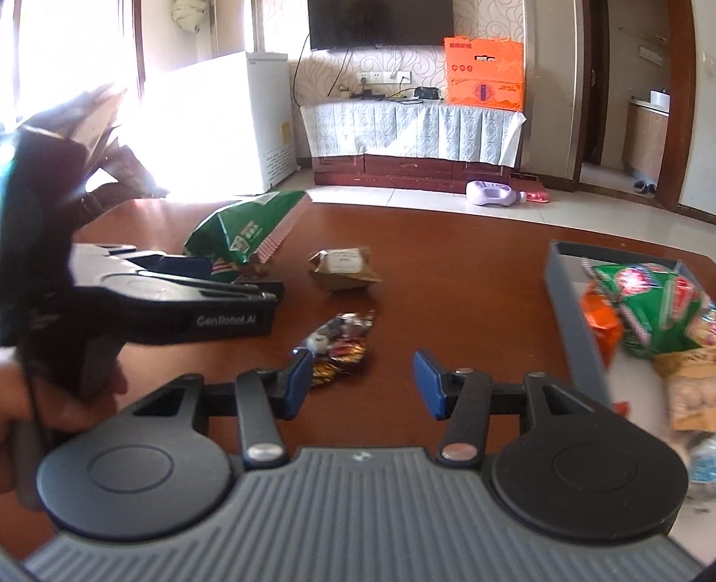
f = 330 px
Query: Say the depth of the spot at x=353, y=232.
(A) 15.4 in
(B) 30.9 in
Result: A
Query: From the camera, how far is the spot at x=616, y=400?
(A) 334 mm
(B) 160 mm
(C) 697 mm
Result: B
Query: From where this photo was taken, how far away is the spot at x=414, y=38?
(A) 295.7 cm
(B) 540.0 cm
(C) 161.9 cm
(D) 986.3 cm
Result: C
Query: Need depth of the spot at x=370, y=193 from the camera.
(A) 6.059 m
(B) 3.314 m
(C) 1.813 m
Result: C
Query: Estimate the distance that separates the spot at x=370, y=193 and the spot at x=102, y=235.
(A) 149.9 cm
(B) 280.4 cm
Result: A
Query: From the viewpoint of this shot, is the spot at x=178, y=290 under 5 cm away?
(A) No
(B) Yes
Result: A
